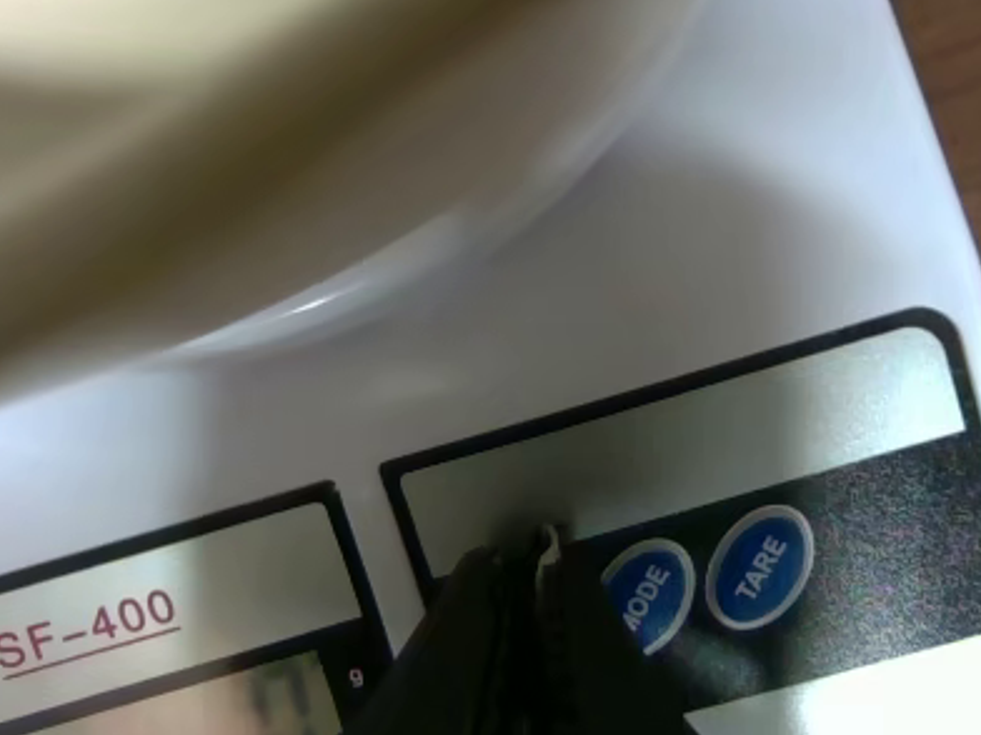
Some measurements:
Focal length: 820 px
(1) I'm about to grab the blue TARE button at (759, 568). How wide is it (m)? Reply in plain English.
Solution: The estimated width of the blue TARE button at (759, 568) is 0.016 m.
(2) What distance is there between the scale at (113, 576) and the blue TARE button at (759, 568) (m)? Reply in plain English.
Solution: distance from the scale at (113, 576) to the blue TARE button at (759, 568) is roughly 0.082 m
